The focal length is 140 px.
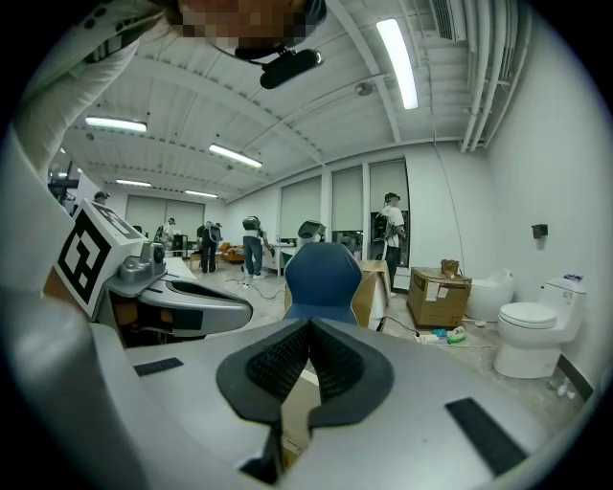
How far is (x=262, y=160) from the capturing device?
327.8 centimetres

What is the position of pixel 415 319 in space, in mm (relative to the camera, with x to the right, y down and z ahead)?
(1138, 782, 1290)

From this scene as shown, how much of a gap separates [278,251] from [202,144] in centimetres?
306.3

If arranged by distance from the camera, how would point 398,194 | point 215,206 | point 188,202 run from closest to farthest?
point 398,194
point 188,202
point 215,206

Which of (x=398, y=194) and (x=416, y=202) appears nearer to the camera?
(x=416, y=202)

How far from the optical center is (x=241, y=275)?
11.080 ft

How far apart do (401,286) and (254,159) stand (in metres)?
3.911

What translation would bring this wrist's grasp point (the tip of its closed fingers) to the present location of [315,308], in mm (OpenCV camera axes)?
(36, 313, 726)

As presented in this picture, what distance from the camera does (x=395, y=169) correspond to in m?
2.441

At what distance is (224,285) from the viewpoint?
246.5 centimetres

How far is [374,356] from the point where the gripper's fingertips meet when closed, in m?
0.062

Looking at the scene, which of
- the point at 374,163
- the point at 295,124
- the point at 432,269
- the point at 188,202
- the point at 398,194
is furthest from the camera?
the point at 188,202

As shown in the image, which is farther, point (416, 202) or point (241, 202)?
point (241, 202)

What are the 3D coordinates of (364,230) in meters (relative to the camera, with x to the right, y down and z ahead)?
(1.077, -0.351, 2.807)

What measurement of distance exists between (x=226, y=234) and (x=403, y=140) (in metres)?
7.080

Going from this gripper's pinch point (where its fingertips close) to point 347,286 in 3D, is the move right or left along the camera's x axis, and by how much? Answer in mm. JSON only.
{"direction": "right", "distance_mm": 226}

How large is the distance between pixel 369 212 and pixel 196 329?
3.052m

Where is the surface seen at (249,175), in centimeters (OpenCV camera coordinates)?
(-170.0, -200.3, 361.7)

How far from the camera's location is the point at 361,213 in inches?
115.50

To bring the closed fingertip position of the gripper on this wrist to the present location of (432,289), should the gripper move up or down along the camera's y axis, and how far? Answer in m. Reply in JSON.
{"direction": "down", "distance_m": 0.340}

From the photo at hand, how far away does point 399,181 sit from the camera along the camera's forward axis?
240.0 centimetres

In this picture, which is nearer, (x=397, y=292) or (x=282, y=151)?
(x=397, y=292)

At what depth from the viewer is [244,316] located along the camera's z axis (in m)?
0.123

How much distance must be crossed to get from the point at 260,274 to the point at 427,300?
10.142ft

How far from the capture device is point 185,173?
11.248ft

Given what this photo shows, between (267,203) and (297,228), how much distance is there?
1.476m

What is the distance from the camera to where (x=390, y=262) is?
82.87 inches
